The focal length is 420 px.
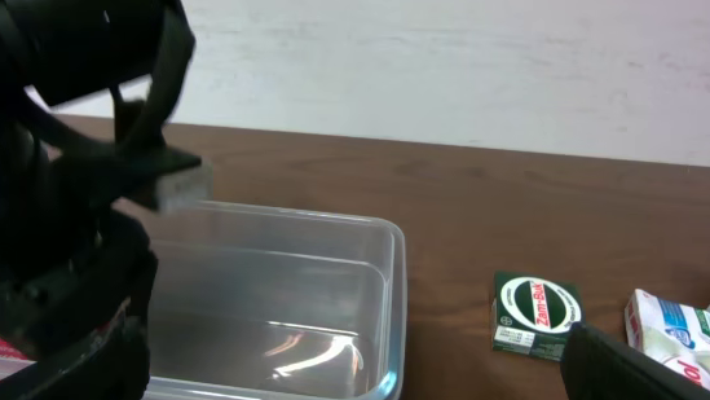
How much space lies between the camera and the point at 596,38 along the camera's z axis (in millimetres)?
493

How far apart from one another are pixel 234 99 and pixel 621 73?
507 millimetres

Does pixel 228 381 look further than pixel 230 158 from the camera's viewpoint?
No

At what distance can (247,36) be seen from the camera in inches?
21.77

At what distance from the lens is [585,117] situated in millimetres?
543

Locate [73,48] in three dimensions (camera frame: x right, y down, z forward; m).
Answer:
(-0.094, -0.051, 0.139)

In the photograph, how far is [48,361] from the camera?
7.0cm

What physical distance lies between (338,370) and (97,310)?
0.156 metres

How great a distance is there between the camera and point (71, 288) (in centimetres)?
16.7

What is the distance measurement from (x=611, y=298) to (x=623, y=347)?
1.039ft

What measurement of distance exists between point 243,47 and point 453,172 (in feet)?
1.059

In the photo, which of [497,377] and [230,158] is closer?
[497,377]

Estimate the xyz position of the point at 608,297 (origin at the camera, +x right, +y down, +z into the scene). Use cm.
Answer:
(21.1, 8.1, 34.7)

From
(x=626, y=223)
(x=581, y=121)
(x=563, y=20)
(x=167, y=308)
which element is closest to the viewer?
(x=167, y=308)

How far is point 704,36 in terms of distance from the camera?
47.7cm

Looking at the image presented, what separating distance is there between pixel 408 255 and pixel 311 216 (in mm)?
143

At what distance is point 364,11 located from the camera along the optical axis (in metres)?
0.515

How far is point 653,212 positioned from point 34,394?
54.9 centimetres

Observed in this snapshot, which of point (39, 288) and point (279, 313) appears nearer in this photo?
point (39, 288)

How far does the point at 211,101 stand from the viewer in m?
0.611

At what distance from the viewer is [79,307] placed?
16.9 cm

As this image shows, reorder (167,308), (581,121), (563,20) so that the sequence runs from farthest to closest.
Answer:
1. (581,121)
2. (563,20)
3. (167,308)

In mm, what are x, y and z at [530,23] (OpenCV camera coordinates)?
(209, -209, 495)
